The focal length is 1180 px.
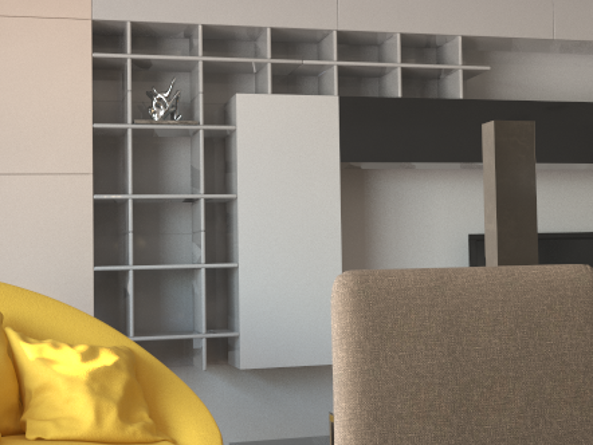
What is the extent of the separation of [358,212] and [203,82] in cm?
102

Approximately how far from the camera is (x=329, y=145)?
5658 mm

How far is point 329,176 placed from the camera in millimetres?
5653

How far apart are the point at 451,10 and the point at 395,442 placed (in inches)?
183

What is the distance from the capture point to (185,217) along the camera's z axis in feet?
19.3

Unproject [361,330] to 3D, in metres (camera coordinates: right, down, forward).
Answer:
(0.08, 0.13, 1.43)

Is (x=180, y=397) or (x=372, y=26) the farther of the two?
(x=372, y=26)

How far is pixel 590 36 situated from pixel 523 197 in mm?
3748

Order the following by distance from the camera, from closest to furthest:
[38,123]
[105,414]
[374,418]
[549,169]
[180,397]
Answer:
1. [374,418]
2. [105,414]
3. [180,397]
4. [38,123]
5. [549,169]

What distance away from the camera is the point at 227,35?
5.83 m

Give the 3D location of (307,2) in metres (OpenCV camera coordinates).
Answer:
(0.06, -1.06, 5.66)

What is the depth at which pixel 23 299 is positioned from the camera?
4277mm

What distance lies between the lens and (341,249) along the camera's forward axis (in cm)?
565

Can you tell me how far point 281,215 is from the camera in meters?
5.60

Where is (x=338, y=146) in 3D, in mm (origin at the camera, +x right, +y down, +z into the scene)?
(205, -364, 5669)

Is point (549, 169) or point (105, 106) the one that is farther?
point (549, 169)

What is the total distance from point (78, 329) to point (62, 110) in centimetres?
146

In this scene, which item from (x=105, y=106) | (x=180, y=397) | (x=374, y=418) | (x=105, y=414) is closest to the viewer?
(x=374, y=418)

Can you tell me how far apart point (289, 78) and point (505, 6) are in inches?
45.4

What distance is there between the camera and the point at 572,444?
1442 millimetres

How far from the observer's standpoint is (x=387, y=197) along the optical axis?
6.11 m

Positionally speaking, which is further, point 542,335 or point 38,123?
point 38,123

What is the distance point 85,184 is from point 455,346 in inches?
164
